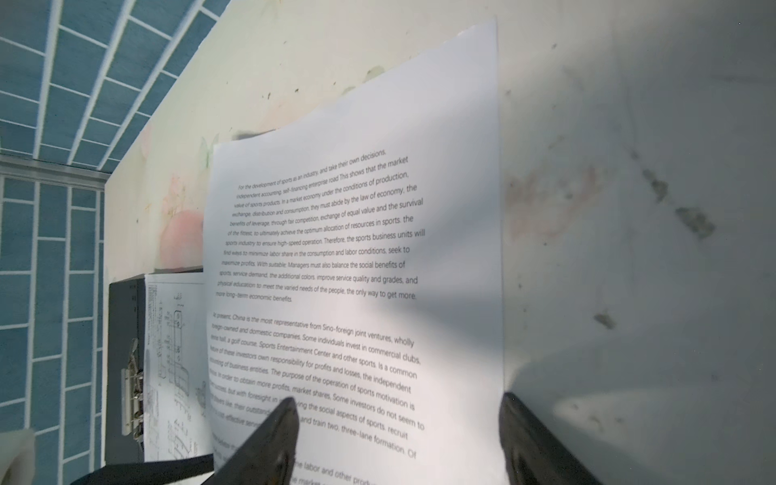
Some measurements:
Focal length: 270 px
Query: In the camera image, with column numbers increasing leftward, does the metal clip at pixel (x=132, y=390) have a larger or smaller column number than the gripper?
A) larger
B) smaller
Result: A
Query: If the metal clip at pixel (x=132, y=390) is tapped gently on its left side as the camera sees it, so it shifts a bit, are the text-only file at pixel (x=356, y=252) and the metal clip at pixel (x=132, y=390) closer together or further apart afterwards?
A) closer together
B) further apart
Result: A
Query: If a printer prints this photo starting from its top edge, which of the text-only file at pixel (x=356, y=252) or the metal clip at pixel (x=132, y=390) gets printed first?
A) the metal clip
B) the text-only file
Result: B
